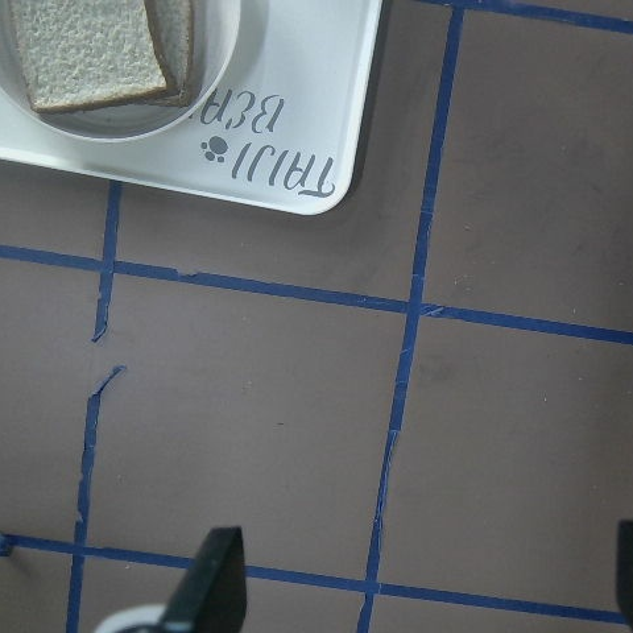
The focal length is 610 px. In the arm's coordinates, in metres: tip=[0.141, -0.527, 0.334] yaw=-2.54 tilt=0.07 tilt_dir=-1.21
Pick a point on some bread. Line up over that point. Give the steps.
Bread: pixel (90, 53)
Where the gripper would land: (390, 371)
Offset right in the image ≈ -0.214 m
Offset up in the image ≈ 0.240 m
Image right, in the arm's axes = (cos(yaw), sin(yaw)) = (cos(-2.54), sin(-2.54)) = (-0.824, -0.566)
Image up, in the arm's axes = (-sin(yaw), cos(yaw)) = (0.566, -0.824)
Move = offset right × image right + offset up × image up = -0.214 × (-0.824, -0.566) + 0.240 × (0.566, -0.824) = (0.312, -0.077) m
New position = tip + move = (0.141, -0.527) + (0.312, -0.077) = (0.453, -0.604) m
Distance to move = √(0.312² + (-0.077)²) = 0.321 m
Lined up already (within 0.02 m)? 0.321 ≥ 0.02, so no
